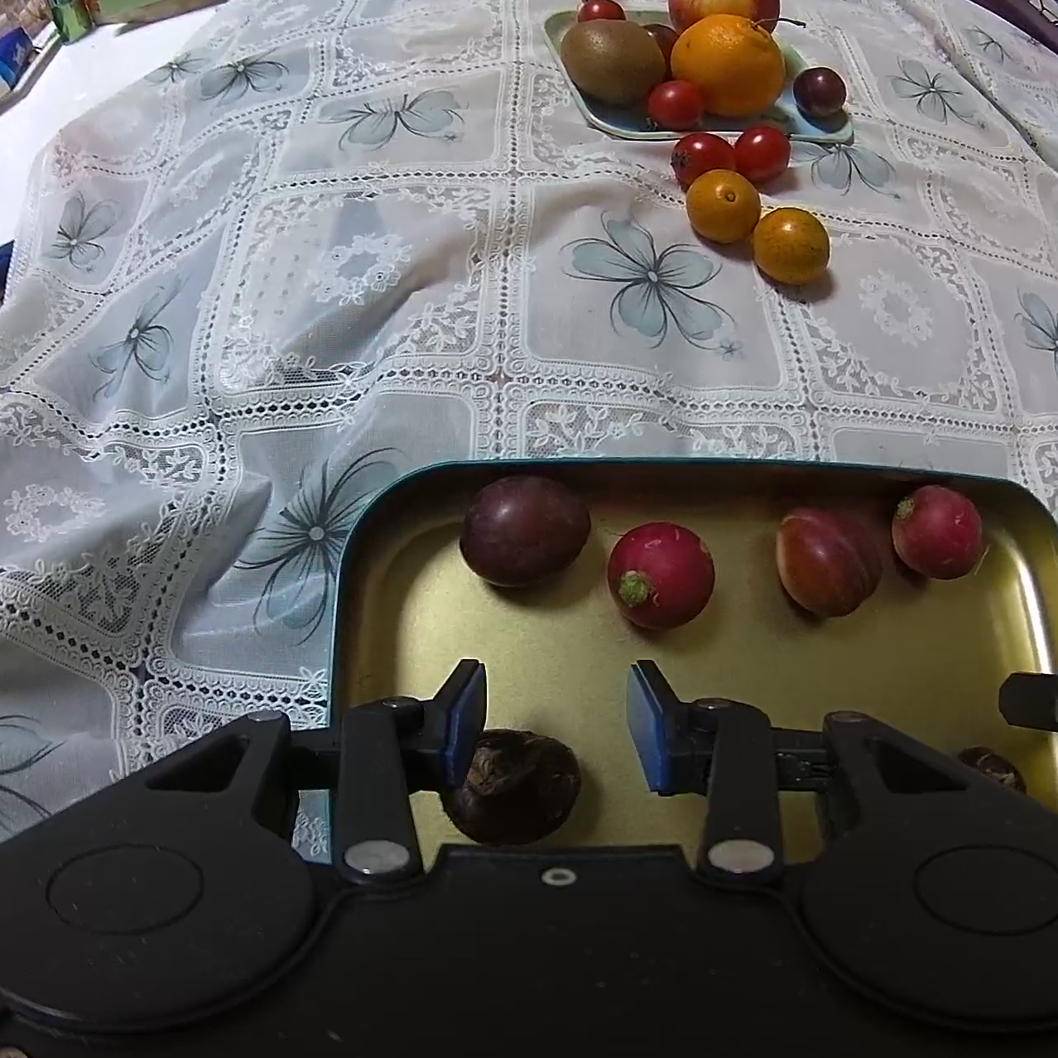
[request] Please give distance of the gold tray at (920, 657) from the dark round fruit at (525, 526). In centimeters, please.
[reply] 17.6
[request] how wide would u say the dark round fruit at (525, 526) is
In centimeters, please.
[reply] 3.8
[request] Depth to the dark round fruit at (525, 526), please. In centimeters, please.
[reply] 19.5
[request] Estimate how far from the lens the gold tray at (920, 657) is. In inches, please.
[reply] 8.9
